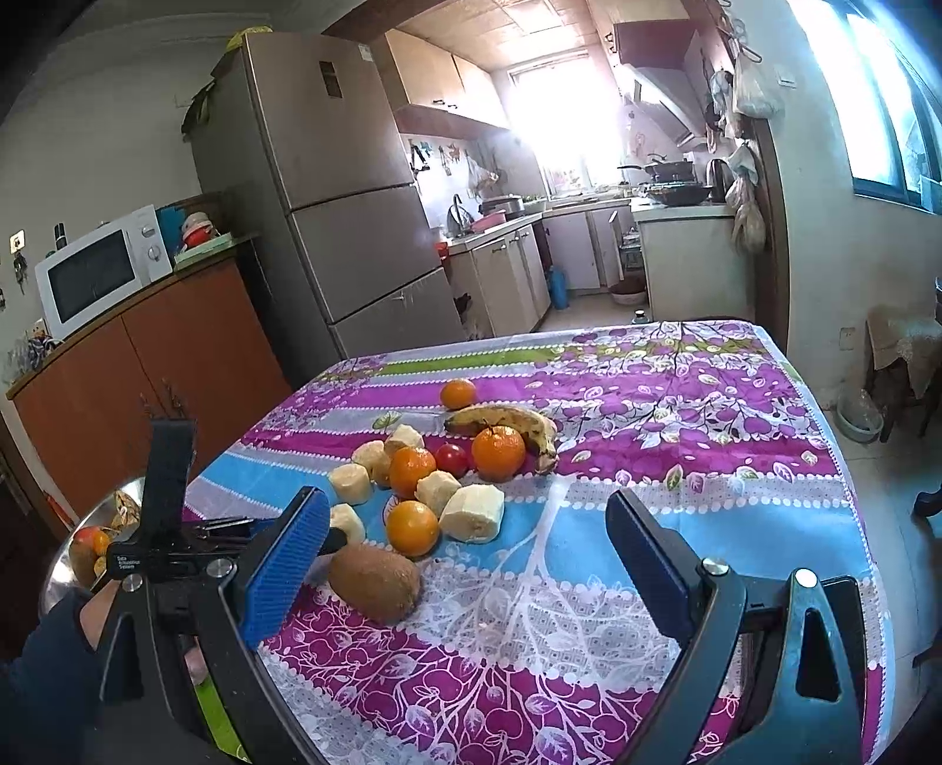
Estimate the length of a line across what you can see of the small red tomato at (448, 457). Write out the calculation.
Physical size ≈ 3.0 cm
Edge pixels: (436, 451), (468, 467)
Apparent size = √((468 - 436)² + (467 - 451)²) = 36 px
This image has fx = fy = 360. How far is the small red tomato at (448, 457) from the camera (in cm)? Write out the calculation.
Depth = focal length · physical size / apparent size = 360 · 3.0 / 36 = 30.0 cm
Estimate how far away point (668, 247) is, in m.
1.240
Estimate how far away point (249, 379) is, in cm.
94.8
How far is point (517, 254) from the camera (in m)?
2.135
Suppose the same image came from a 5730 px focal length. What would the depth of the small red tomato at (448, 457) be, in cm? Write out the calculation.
Depth = focal length · physical size / apparent size = 5730 · 3.0 / 36 = 477.5 cm
